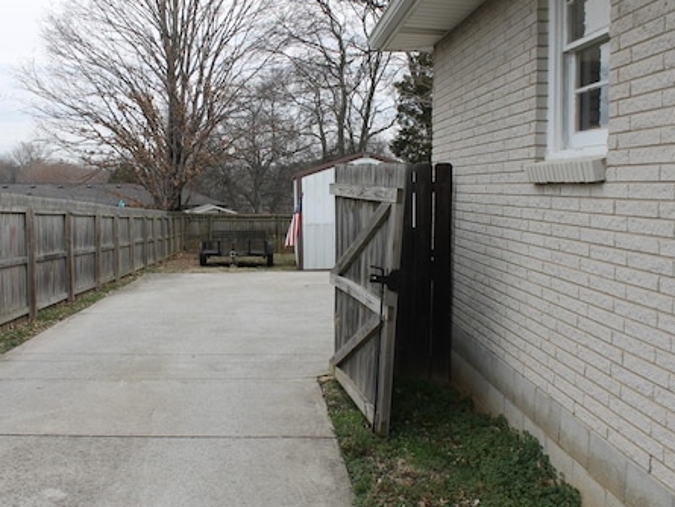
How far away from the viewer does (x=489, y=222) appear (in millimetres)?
5225

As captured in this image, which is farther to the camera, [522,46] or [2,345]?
[2,345]

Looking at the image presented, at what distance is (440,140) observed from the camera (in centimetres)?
669

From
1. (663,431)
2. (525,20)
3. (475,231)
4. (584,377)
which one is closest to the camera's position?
(663,431)

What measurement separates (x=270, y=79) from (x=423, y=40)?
27920 mm

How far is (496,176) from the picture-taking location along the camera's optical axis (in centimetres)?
506

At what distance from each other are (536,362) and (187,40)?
990 inches

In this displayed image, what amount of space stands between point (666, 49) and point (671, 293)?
1.01 meters

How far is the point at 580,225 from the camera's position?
3.68m

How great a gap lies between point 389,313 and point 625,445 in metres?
1.76

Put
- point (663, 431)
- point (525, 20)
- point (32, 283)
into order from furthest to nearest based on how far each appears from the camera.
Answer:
point (32, 283) > point (525, 20) > point (663, 431)

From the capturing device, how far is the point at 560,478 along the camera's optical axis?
12.7 ft

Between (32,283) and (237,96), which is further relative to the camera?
(237,96)

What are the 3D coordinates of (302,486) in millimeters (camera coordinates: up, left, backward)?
(-1371, 210, -3986)

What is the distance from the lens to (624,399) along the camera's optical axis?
3215 mm

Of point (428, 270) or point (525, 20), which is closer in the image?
point (525, 20)

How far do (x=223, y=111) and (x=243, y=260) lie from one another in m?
8.50

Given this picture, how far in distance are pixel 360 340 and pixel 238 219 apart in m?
20.5

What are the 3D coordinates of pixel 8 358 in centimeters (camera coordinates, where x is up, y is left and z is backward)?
(-114, 354, -697)

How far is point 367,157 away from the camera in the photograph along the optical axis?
18.4 m

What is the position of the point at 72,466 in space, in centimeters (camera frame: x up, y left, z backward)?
(-135, 167, -414)

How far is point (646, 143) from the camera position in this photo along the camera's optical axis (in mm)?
3008

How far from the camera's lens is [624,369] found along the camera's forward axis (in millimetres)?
3225
